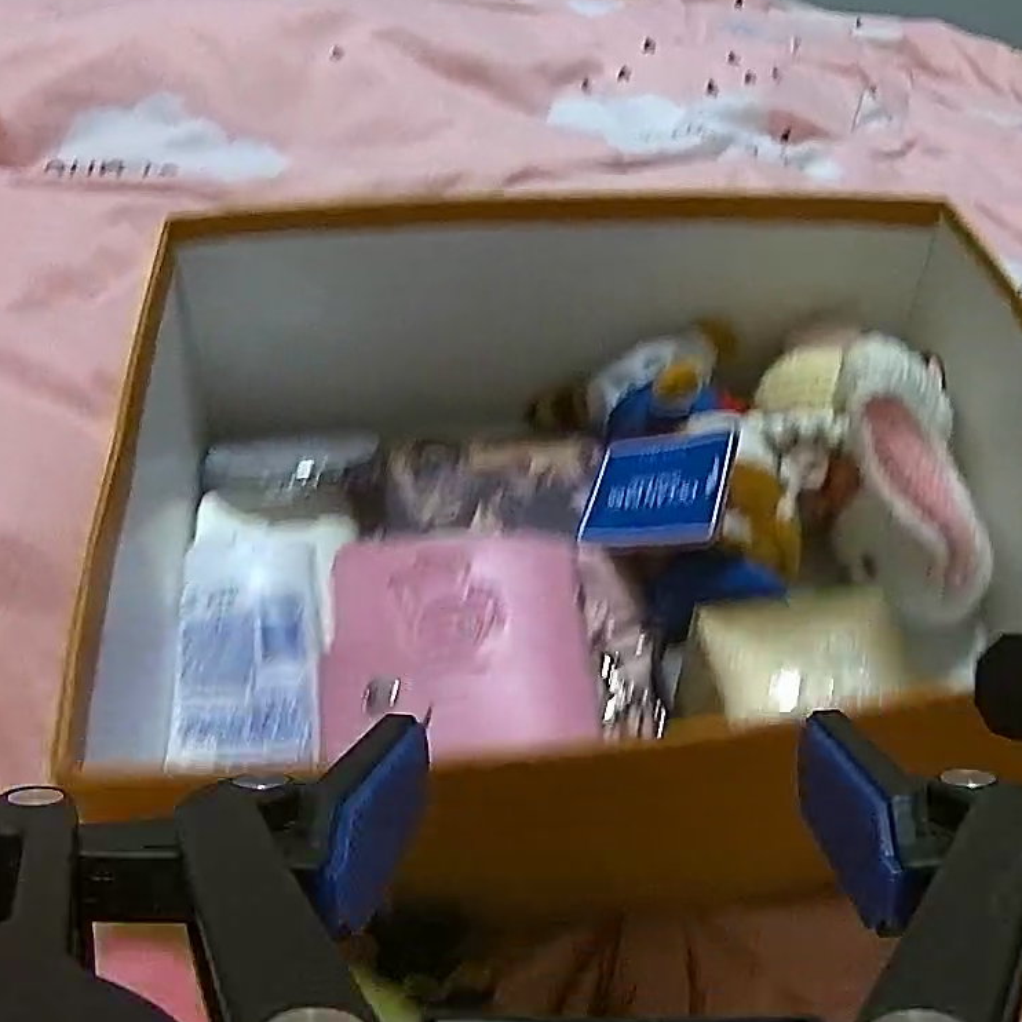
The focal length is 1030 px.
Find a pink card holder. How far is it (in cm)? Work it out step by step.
Pixel: (449, 631)
Endpoints: (328, 653), (587, 641)
Apparent size = √((587 − 328)² + (653 − 641)²) = 259 px
Actual size ≈ 7.4 cm
Distance = focal length × actual size / apparent size = 1030 × 7.4 / 259 = 29.4 cm
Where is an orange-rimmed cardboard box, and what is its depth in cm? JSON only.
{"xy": [389, 314], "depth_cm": 37.2}
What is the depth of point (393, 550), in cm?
29.9
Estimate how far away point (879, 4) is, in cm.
214.2
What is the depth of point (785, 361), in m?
0.39
